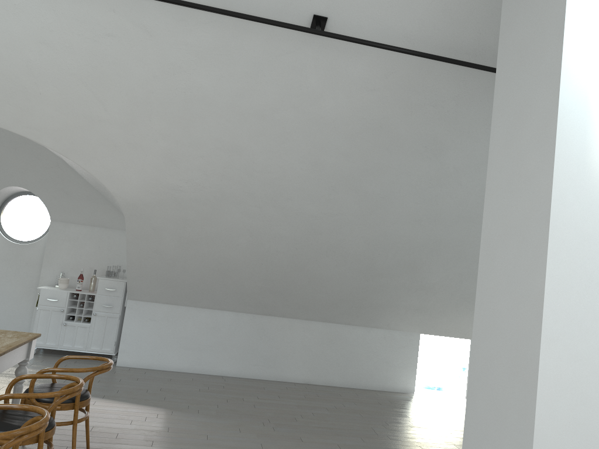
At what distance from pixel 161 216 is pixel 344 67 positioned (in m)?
2.77

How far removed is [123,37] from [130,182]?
1717mm

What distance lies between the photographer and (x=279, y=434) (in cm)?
511

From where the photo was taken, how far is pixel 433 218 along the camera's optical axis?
6008 millimetres

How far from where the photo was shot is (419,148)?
5.22m

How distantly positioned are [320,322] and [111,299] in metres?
3.04

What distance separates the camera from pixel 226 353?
7.41 m

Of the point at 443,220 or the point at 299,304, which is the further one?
the point at 299,304

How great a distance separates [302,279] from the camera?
6890 millimetres

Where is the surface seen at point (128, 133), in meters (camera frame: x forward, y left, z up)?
(5.05, 1.66, 0.73)

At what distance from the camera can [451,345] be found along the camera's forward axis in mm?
20414

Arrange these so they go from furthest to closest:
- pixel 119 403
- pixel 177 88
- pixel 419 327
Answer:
pixel 419 327, pixel 119 403, pixel 177 88

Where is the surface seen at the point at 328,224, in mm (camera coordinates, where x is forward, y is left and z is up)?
(6074, -339, -186)

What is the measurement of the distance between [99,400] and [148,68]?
347 centimetres

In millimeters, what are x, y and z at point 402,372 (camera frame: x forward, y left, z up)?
(7877, -1568, -2480)

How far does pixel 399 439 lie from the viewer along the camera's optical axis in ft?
17.9

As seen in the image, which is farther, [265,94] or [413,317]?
[413,317]

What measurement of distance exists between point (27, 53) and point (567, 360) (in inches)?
181

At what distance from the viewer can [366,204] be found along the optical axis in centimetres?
582

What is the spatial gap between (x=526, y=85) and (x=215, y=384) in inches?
209

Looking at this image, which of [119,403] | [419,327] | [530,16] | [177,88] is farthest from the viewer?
[419,327]

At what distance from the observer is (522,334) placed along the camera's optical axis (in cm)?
294
